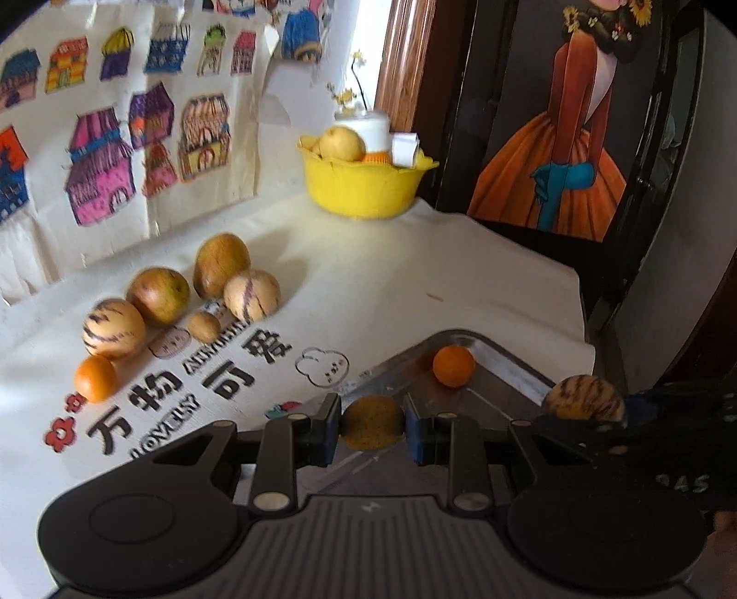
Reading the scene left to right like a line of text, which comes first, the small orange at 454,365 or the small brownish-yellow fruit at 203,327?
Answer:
the small brownish-yellow fruit
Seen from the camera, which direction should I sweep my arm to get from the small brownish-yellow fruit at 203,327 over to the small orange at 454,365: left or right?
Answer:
right
